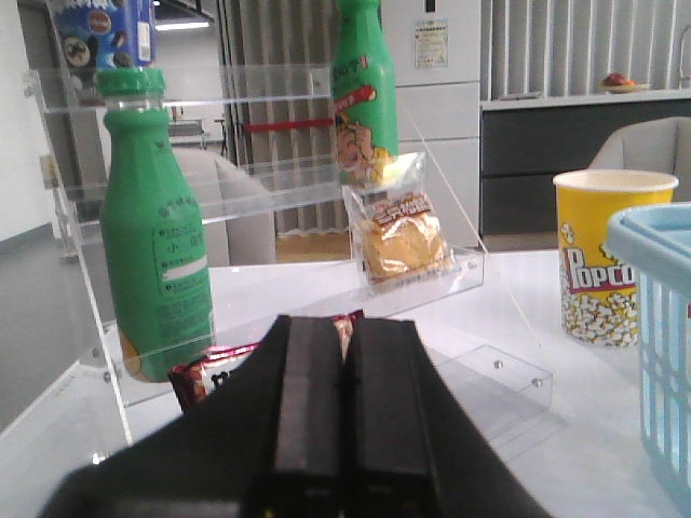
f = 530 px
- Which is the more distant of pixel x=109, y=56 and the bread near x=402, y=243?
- the bread near x=402, y=243
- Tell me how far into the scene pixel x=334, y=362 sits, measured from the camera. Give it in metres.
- 0.10 m
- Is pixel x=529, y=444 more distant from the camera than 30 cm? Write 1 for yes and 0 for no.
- 1
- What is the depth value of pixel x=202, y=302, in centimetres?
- 37 cm
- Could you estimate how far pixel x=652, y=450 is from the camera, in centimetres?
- 39 cm
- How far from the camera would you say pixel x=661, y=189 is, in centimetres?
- 53 cm
